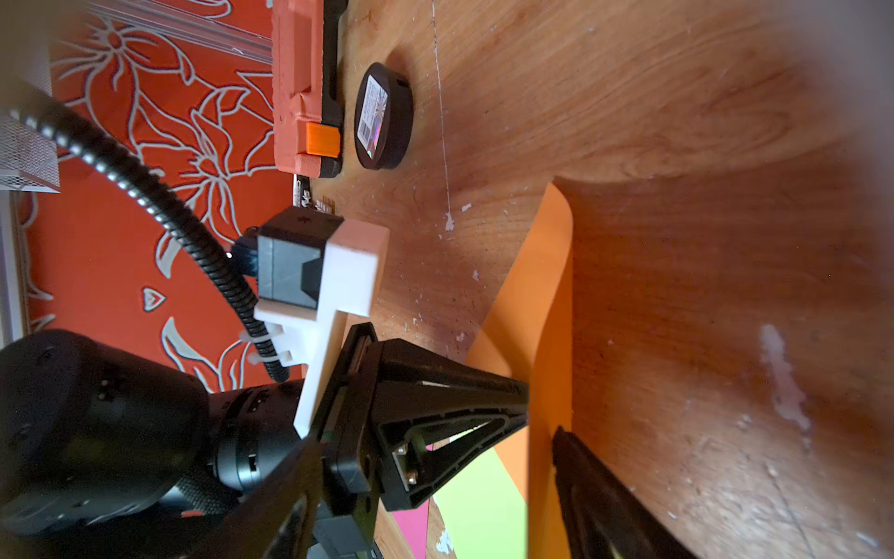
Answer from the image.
Prompt: Sideways distance, fingertips to the green paper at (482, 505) in centimeters?
Response: 2.9 centimeters to the right

Prompt: How far is it, along the gripper's heading, from the fingertips to the green paper in centimeters?
Response: 6.0 centimeters

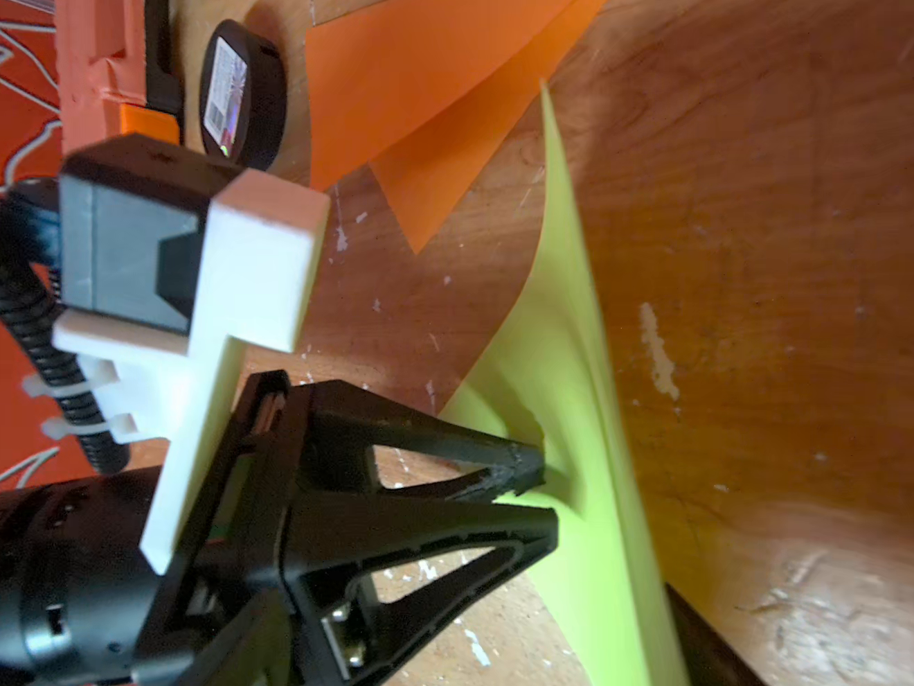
Prompt: Sideways distance, fingertips to the green paper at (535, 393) in centimeters?
Response: 2.5 centimeters to the right

Prompt: How far is it, along the gripper's heading, from the fingertips to the green paper in centimeters?
Response: 8.4 centimeters

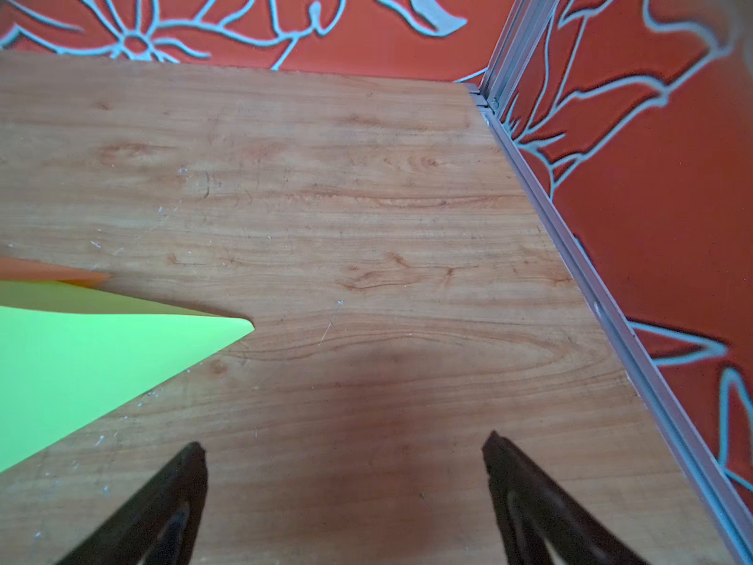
Prompt: Sideways distance, fingertips to the green paper at (37, 370) in centimeters?
Response: 13.7 centimeters to the left

Prompt: How far is it, along the gripper's heading, from the fingertips to the green paper at (37, 370) in centimeters?
Response: 4.4 centimeters

